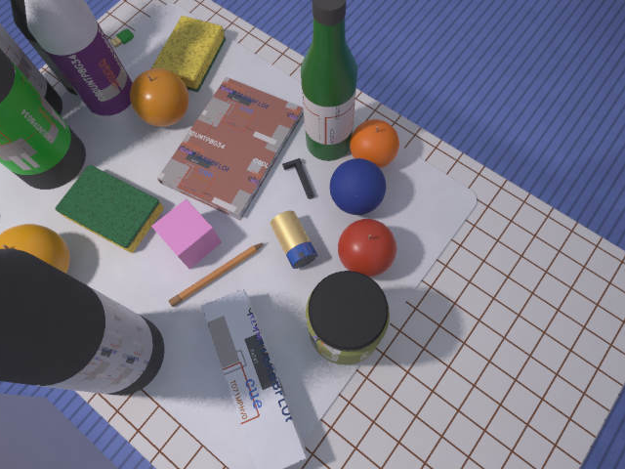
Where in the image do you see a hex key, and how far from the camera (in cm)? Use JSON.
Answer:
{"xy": [301, 175], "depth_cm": 60.9}

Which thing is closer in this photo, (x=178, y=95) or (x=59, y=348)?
(x=59, y=348)

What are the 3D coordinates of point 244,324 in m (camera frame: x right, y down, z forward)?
(-0.072, 0.096, 0.515)

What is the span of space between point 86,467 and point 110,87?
0.89m

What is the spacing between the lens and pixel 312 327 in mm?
461

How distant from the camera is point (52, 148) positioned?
570 millimetres

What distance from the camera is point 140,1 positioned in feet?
2.42

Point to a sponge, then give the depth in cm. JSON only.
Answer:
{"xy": [191, 51], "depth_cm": 66.2}

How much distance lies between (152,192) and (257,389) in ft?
0.93

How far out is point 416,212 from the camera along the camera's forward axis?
0.59 m

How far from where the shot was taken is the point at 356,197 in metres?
0.54

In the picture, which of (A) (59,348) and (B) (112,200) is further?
(B) (112,200)

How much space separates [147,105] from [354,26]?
128.6cm

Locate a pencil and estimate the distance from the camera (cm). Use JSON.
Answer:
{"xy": [215, 275], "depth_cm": 56.5}

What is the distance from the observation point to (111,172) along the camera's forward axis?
628 mm

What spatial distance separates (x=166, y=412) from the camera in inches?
20.59

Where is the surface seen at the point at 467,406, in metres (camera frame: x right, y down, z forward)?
(0.165, 0.184, 0.516)

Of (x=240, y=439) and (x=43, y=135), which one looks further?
(x=43, y=135)

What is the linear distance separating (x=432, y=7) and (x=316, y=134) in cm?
140.0

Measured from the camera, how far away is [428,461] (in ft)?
1.63
